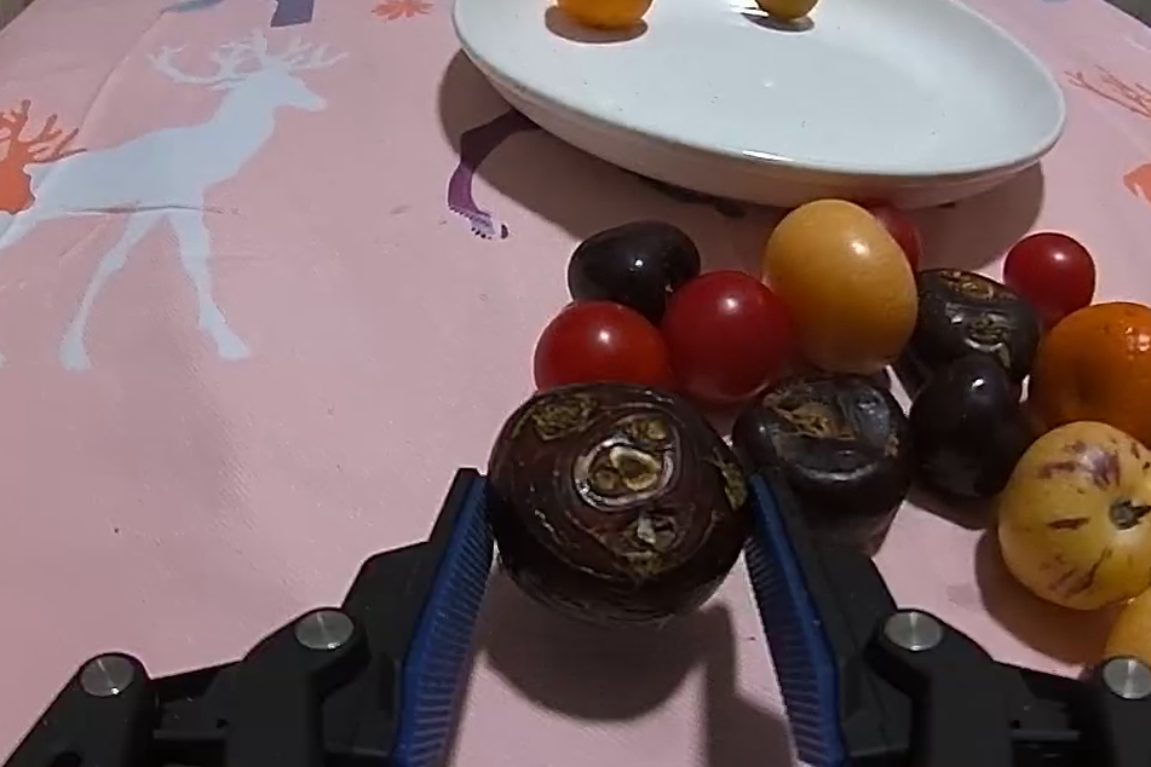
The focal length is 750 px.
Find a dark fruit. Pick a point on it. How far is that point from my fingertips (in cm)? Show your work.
Where the fingertips would meet: pixel (614, 501), depth ~ 13.1 cm
Dark fruit: pixel (616, 490), depth ~ 10.8 cm
Forward = object depth - fingertip depth = 10.8 - 13.1 = -2.3 cm
Right of the fingertips ~ 0.0 cm
Down from the fingertips ~ -0.8 cm
Distance = sqrt(forward**2 + right**2 + down**2) = sqrt((-2.3)**2 + 0.0**2 + (-0.8)**2) = 2.4 cm
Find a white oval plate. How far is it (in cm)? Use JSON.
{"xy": [899, 97], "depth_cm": 30.4}
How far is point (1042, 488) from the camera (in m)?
0.125
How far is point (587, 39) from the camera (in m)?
0.321
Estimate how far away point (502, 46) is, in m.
0.289
